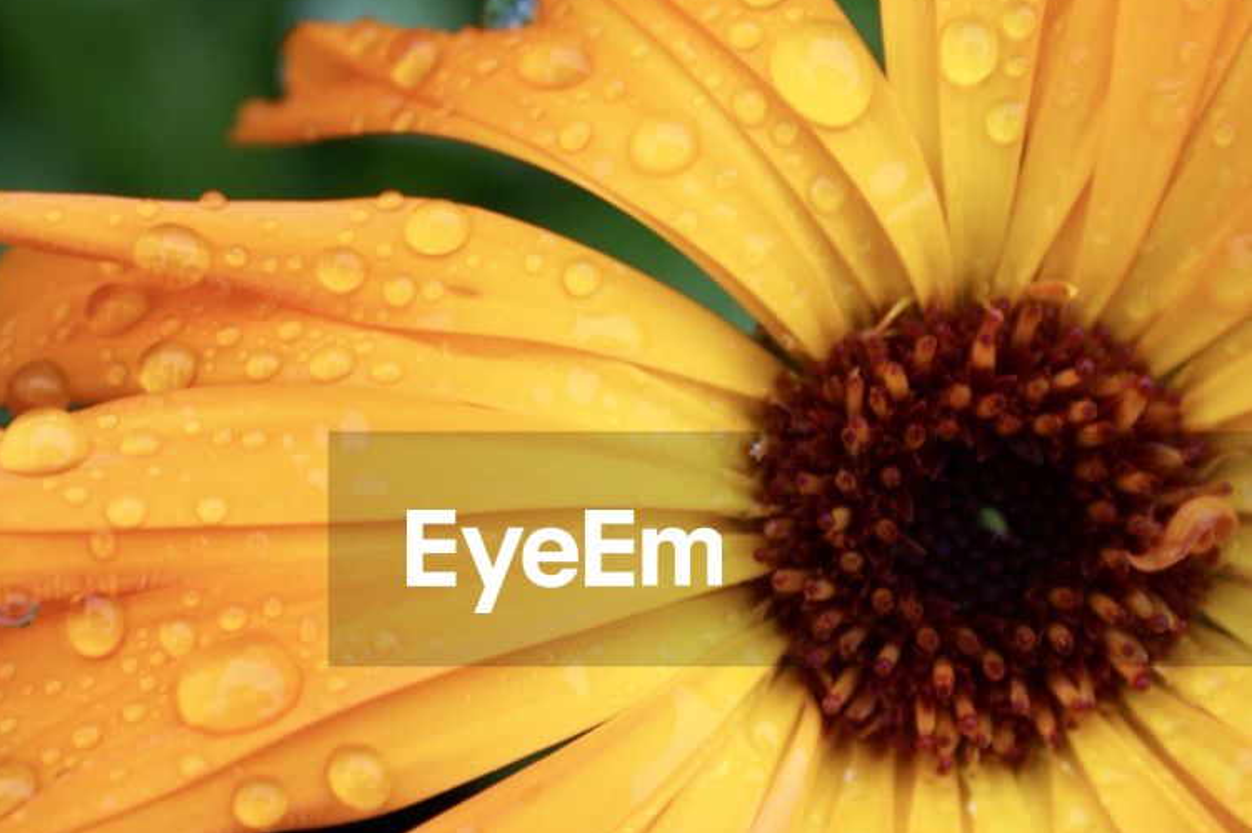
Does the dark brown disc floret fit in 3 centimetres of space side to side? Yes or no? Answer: Yes.
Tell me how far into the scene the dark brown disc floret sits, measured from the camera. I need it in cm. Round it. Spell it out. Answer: Twelve centimetres.
